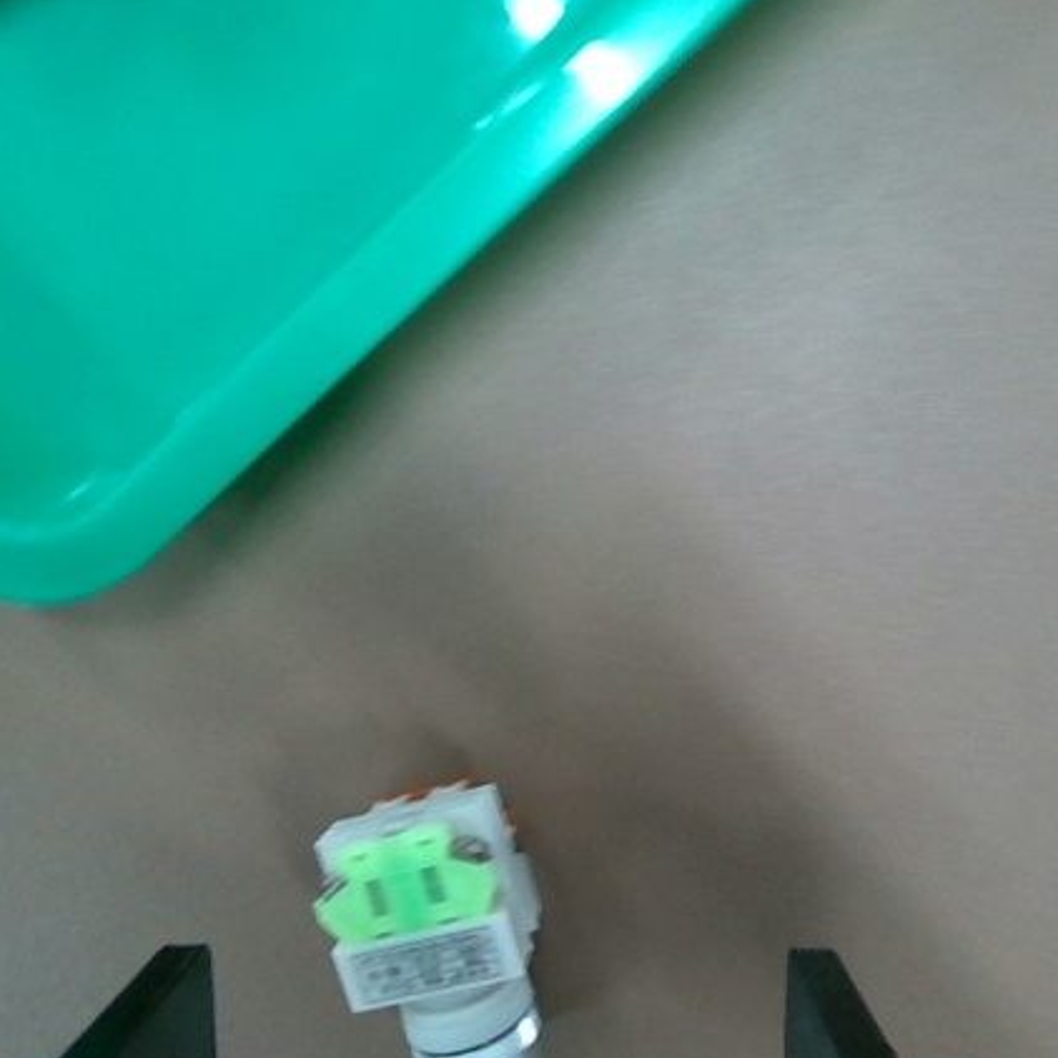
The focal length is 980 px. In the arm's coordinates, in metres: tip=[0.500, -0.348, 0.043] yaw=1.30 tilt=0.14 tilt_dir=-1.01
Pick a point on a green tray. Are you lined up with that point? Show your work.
Green tray: at (81, 234)
Spot straight below the gripper: (540, 837)
Gap right in the image: about -0.095 m
Gap up in the image: about 0.131 m
Image right, in the arm's axes = (cos(yaw), sin(yaw)) = (cos(1.30), sin(1.30)) = (0.267, 0.964)
Image up, in the arm's axes = (-sin(yaw), cos(yaw)) = (-0.964, 0.267)
Move = gap right * image right + gap up * image up = -0.095 * (0.267, 0.964) + 0.131 * (-0.964, 0.267) = (-0.152, -0.057) m
New position = tip + move = (0.500, -0.348) + (-0.152, -0.057) = (0.348, -0.405) m
Distance to move = sqrt((-0.152)^2 + (-0.057)^2) = 0.162 m
Lined up (within 0.02 m)? 0.162 >= 0.02, so no
